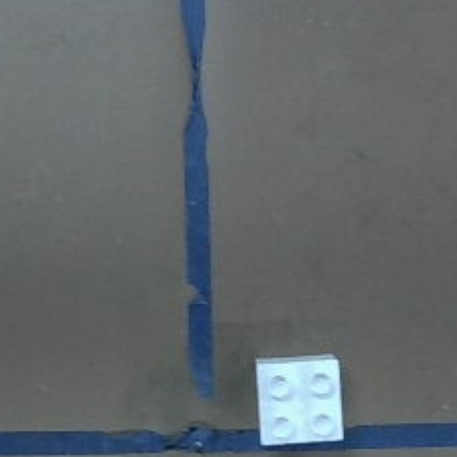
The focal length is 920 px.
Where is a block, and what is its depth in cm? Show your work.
Pixel: (297, 388)
Edge pixels: (297, 358), (302, 441)
Size in the image = sqrt((302 - 297)**2 + (441 - 358)**2) = 83 px
Physical size ~ 3.2 cm
Depth = focal length * physical size / size in the image = 920 * 3.2 / 83 = 35.5 cm
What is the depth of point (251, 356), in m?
0.375
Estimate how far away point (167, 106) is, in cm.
36.9
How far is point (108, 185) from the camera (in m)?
0.372
